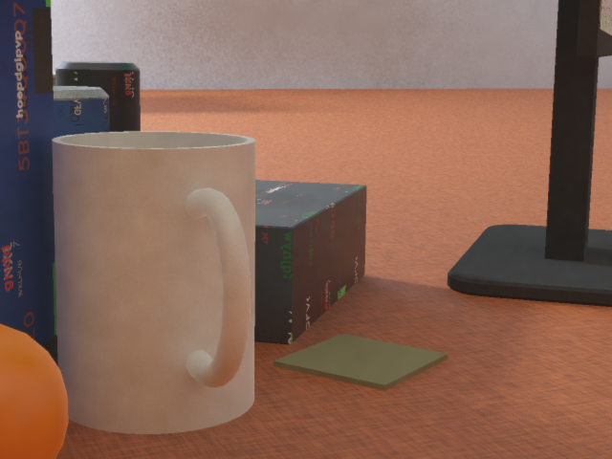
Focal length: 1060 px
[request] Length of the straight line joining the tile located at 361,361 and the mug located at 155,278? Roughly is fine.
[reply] 5 in
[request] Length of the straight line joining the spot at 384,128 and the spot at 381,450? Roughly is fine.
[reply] 62 in
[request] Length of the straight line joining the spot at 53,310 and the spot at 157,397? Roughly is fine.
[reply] 3 in
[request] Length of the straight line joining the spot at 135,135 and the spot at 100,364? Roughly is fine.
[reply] 4 in
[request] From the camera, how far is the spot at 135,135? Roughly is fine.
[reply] 18 in
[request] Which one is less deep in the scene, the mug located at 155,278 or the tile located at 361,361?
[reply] the mug
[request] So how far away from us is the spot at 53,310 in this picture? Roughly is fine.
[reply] 17 in
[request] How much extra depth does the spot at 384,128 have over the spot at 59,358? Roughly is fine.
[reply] 60 in
